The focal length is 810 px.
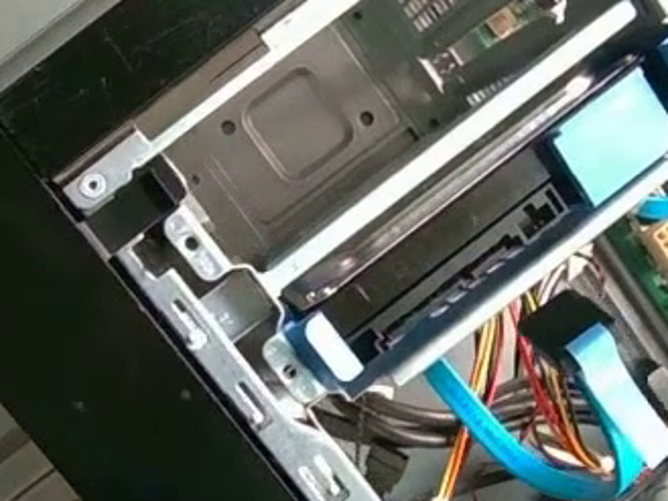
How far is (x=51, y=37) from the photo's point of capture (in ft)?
1.066

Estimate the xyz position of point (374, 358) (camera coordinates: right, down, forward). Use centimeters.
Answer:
(0.9, 2.6, 19.1)

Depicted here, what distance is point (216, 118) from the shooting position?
13.04 inches

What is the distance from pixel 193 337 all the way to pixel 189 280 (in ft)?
0.065

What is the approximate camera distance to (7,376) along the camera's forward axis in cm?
15.7

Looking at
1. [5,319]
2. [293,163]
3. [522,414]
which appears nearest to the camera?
[5,319]

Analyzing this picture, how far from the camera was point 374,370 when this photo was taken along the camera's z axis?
0.638ft

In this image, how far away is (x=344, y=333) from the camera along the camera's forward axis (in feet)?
0.616

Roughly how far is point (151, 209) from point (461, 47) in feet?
0.573

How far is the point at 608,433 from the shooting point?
16.6 cm

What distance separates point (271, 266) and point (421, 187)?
41 millimetres

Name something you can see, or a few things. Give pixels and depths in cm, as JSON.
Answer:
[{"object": "metal cage", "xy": [313, 145], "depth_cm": 34.0}]

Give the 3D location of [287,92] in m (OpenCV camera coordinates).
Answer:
(-0.020, -0.065, 0.338)

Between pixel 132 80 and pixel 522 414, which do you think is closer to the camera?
pixel 132 80

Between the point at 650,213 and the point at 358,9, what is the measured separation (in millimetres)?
141

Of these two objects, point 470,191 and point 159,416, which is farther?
point 470,191

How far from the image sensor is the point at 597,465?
11.88 inches

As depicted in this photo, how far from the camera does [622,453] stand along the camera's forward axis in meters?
0.169
